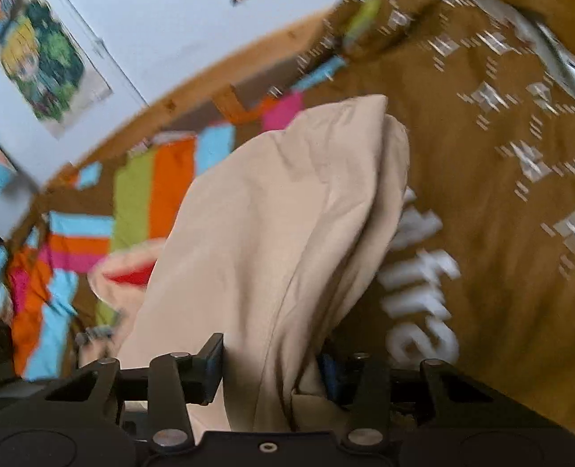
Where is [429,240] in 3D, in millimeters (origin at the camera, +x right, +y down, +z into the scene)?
(132, 4, 289)

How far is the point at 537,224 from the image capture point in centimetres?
20.4

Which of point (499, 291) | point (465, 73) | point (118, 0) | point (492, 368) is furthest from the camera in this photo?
point (118, 0)

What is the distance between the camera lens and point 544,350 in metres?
0.156

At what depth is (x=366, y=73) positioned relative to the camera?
0.430 meters

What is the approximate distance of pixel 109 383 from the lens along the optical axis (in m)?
0.066

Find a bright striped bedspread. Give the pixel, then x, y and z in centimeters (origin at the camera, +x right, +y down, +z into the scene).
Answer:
(158,190), at (-24.2, -8.4, 59.4)

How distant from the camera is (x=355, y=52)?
0.457m

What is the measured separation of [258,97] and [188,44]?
0.655ft

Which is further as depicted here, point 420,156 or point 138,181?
point 138,181

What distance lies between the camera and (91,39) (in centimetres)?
57.3

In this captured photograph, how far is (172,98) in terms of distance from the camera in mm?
617

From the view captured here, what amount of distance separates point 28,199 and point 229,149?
0.869m

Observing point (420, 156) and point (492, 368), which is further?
point (420, 156)

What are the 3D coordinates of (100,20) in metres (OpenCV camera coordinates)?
(-0.402, -0.490, 0.544)

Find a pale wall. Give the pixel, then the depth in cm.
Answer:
(158,8), 53.9 cm

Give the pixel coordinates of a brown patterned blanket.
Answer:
(510, 231)

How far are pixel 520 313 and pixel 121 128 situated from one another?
2.552 ft

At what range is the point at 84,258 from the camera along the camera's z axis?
53.9 cm

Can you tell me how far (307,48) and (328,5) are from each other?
0.121 m
